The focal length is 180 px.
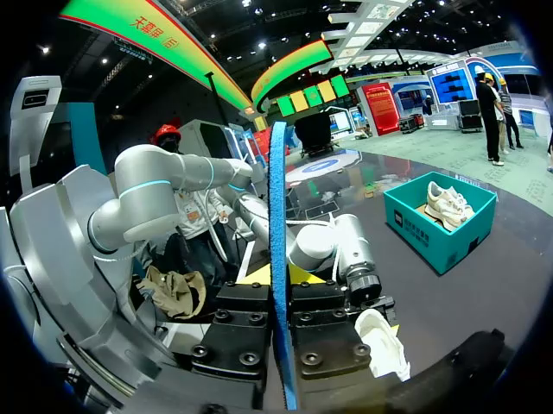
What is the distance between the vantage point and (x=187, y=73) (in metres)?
4.888

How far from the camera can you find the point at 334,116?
7.186 meters

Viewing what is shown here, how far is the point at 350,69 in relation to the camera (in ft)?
21.689

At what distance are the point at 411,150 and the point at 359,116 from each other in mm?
3930

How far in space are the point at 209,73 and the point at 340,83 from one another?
17.842 feet

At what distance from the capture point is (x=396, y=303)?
0.336 metres

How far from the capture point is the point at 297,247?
45.3 cm

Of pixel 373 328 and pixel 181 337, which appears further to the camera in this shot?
pixel 181 337

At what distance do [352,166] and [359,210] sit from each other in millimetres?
3780

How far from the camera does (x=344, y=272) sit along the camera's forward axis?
0.396m

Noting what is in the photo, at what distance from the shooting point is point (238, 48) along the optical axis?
16.061ft

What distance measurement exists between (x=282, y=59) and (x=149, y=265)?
756.8cm

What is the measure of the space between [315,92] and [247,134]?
3519 millimetres

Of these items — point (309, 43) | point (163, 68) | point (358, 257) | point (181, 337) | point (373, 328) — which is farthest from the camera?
point (309, 43)

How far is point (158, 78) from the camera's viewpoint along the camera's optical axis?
4483 mm

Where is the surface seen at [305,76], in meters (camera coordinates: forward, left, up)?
(6.818, -1.122, 5.478)

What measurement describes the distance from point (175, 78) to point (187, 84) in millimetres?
866

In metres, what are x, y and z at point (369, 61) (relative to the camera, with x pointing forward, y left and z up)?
(5.996, -4.155, 6.404)

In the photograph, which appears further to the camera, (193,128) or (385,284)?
(193,128)

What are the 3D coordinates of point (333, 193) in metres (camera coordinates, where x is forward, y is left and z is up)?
(3.145, -0.948, 0.089)

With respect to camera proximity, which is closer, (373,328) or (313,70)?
(373,328)

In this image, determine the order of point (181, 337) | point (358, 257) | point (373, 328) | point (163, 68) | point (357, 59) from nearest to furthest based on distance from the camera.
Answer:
point (373, 328)
point (358, 257)
point (181, 337)
point (163, 68)
point (357, 59)

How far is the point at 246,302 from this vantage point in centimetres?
7.6
